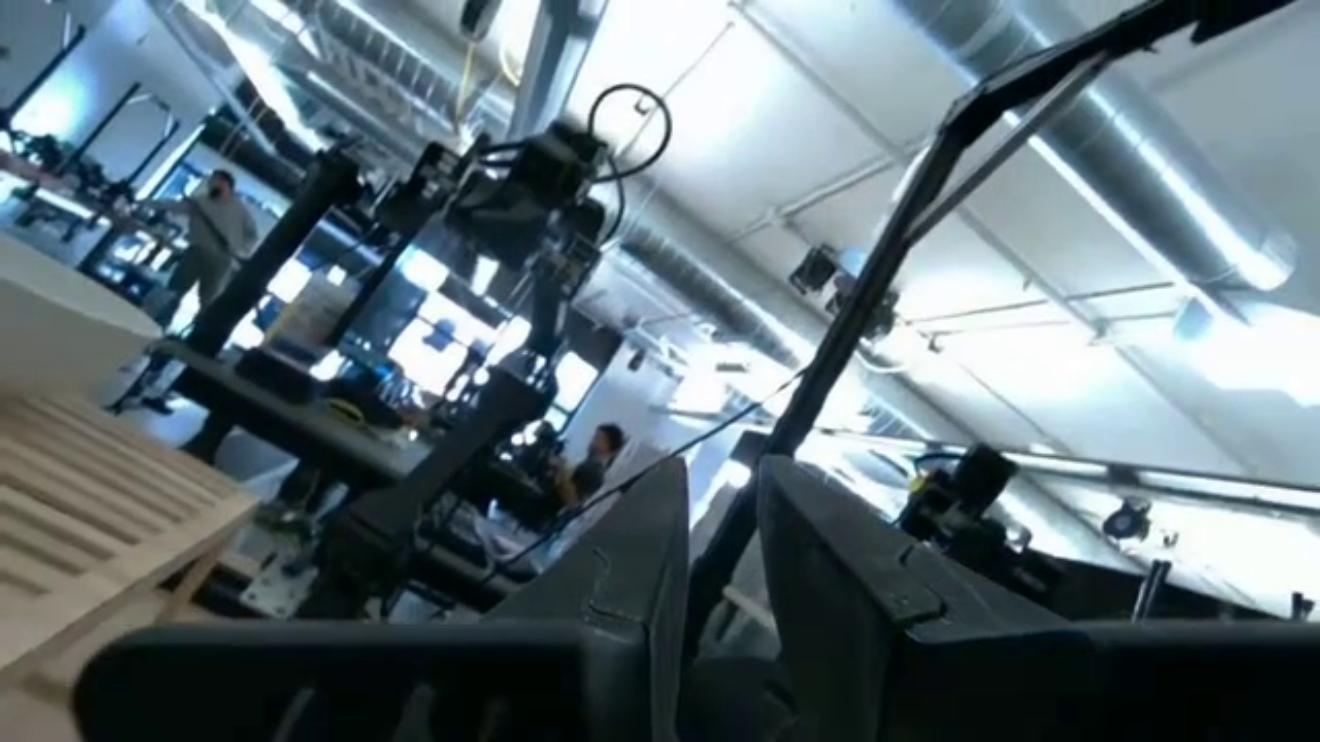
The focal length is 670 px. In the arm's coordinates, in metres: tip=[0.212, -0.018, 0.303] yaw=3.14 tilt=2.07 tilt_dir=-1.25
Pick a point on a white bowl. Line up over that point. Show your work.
White bowl: at (75, 330)
Going straight down, the gripper lands: below the picture
Gap right in the picture ≈ -0.343 m
Gap up in the picture ≈ 0.236 m
Picture right, in the arm's axes = (cos(yaw), sin(yaw)) = (cos(3.14), sin(3.14)) = (-1.000, 0.002)
Picture up, in the arm's axes = (-sin(yaw), cos(yaw)) = (-0.002, -1.000)
Move = gap right · picture right + gap up · picture up = -0.343 · (-1.000, 0.002) + 0.236 · (-0.002, -1.000) = (0.343, -0.237) m
New position = tip + move = (0.212, -0.018) + (0.343, -0.237) = (0.555, -0.255) m
Distance to move = √(0.343² + (-0.237)²) = 0.417 m
Lined up before the move (within 0.02 m)? 0.417 ≥ 0.02, so no
